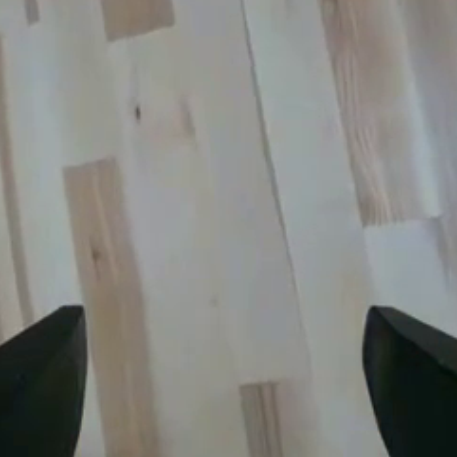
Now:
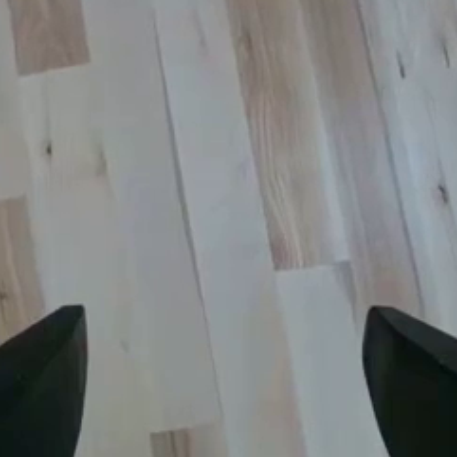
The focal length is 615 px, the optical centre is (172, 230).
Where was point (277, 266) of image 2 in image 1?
[365, 222]
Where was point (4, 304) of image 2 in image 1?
[98, 262]
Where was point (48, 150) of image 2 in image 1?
[137, 113]
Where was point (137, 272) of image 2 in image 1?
[224, 229]
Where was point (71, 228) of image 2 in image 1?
[159, 187]
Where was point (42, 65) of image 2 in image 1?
[129, 30]
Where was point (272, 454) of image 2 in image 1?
[360, 407]
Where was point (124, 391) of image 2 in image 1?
[212, 344]
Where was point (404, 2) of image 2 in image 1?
out of view
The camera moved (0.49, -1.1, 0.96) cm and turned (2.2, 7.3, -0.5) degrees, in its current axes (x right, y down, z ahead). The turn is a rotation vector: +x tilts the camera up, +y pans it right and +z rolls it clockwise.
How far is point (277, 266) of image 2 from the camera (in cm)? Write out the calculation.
Match in image 1: (365, 222)
Lens distortion: small
With the camera's turn undone = (365, 222) rotated by (-2.2, -7.3, 0.5) degrees = (282, 247)
Disparity in y = 247 − 266 = -19 px
Pixels from centre = 247 − 230 = 17 px
Depth = (focal length × move down − pixels from centre × move ahead) ÷ disparity = (615 × (-1.1) − 17 × 0.96) ÷ (-19) = (-676.5 − 16.32) ÷ (-19) = -692.82 ÷ (-19) = 36.5 cm
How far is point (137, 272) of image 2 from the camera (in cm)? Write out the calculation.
Match in image 1: (224, 229)
Lens distortion: small
With the camera's turn undone = (224, 229) rotated by (-2.2, -7.3, 0.5) degrees = (145, 253)
Disparity in y = 253 − 272 = -19 px
Pixels from centre = 253 − 230 = 23 px
Depth = (focal length × move down − pixels from centre × move ahead) ÷ disparity = (615 × (-1.1) − 23 × 0.96) ÷ (-19) = (-676.5 − 22.08) ÷ (-19) = -698.58 ÷ (-19) = 36.8 cm
